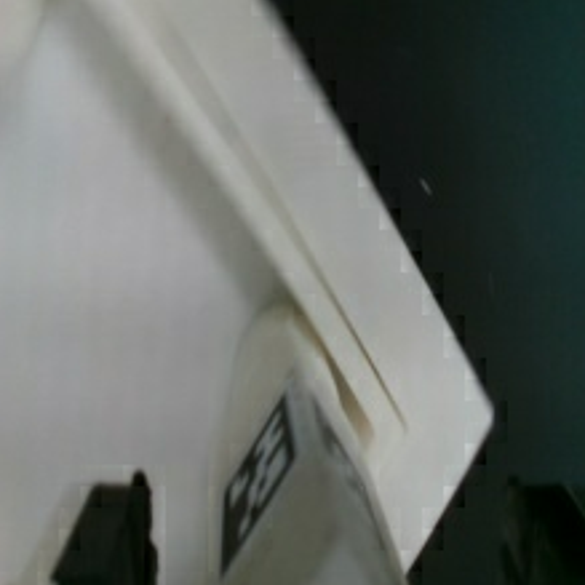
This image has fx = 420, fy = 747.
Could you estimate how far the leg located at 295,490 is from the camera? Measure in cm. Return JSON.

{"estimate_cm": 7.7}

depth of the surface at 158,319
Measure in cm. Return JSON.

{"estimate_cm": 14.3}

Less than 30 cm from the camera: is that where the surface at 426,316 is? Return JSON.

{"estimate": true}

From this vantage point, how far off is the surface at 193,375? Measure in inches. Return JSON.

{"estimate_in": 5.8}

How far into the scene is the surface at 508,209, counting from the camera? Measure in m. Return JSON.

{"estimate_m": 0.154}

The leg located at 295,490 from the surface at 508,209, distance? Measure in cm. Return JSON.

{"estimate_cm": 11.6}

